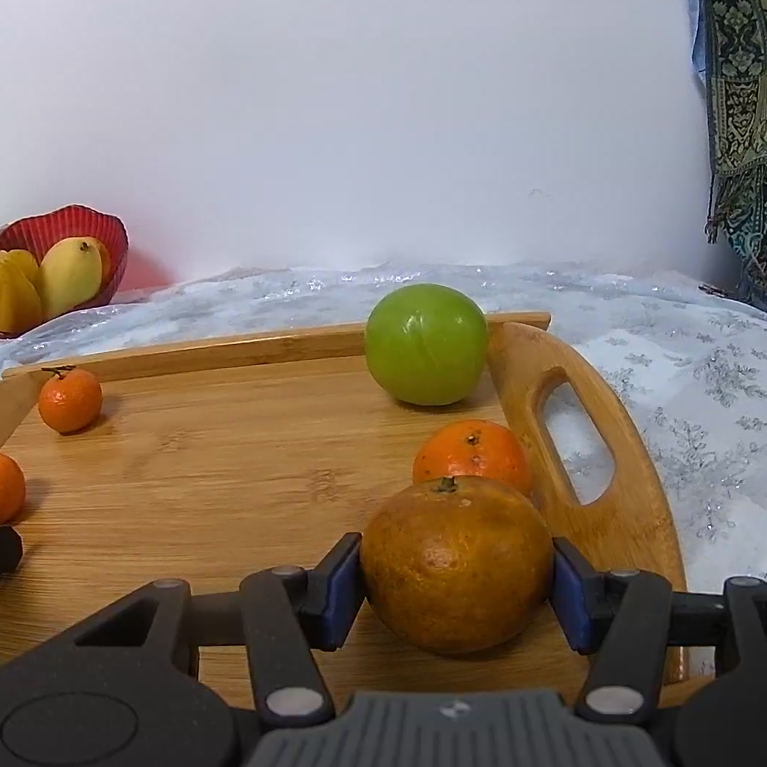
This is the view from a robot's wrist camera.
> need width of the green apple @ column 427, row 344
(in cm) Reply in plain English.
The green apple @ column 427, row 344 has a width of 5.8 centimetres.
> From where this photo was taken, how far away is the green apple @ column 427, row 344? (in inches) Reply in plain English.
The green apple @ column 427, row 344 is at a depth of 9.5 inches.
